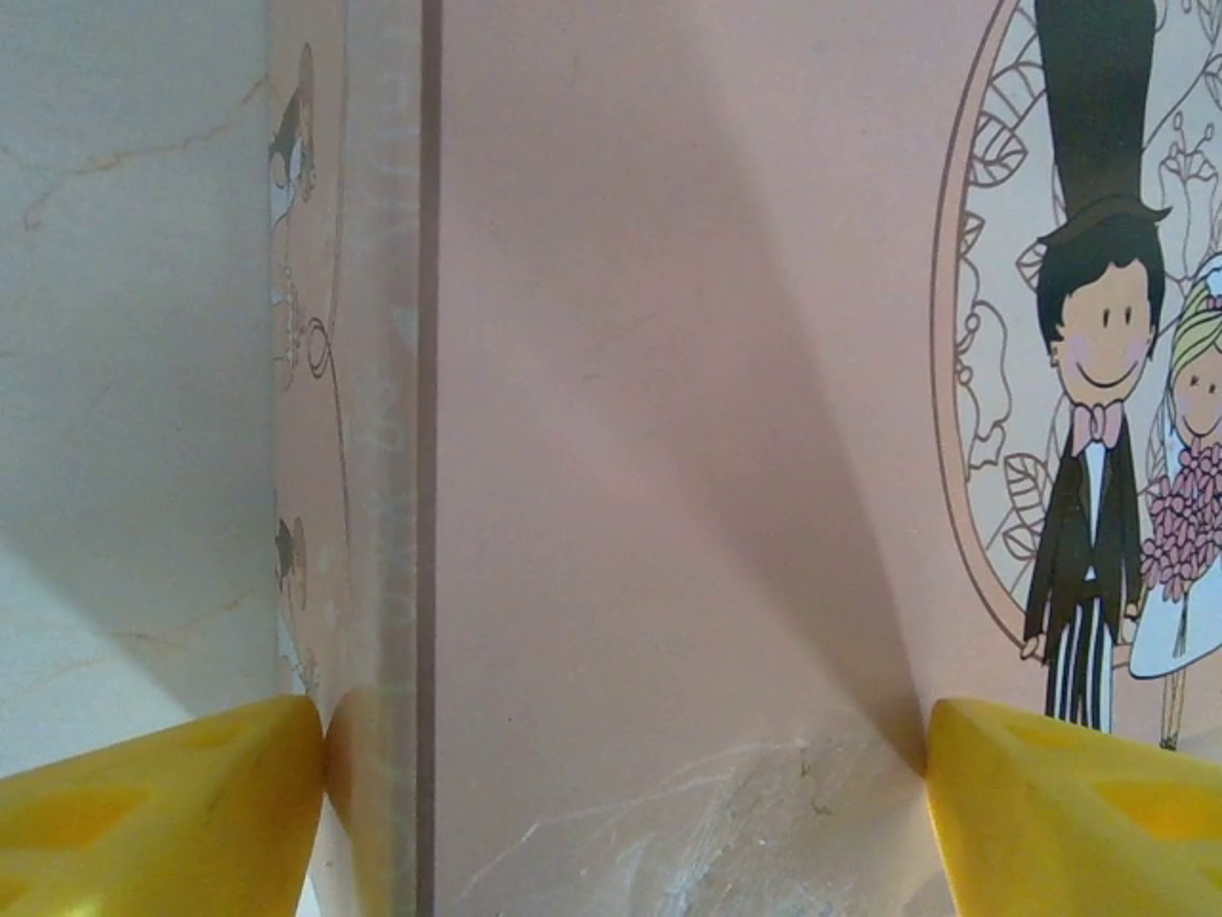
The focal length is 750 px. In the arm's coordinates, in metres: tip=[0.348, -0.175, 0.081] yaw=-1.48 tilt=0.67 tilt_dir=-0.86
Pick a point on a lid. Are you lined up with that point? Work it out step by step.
Lid: at (669, 383)
Spot straight below the gripper: (624, 736)
Offset right in the image ≈ -0.006 m, ignoring height (the point only appears right of the landing spot because of the viewpoint)
Offset up in the image ≈ 0.044 m
Image right, in the arm's axes = (cos(yaw), sin(yaw)) = (cos(-1.48), sin(-1.48)) = (0.091, -0.996)
Image up, in the arm's axes = (-sin(yaw), cos(yaw)) = (0.996, 0.091)
Move = offset right × image right + offset up × image up = -0.006 × (0.091, -0.996) + 0.044 × (0.996, 0.091) = (0.043, 0.010) m
New position = tip + move = (0.348, -0.175) + (0.043, 0.010) = (0.391, -0.165) m
Length of the move = √(0.043² + 0.010²) = 0.044 m
Lined up (within 0.02 m)? 0.044 ≥ 0.02, so no
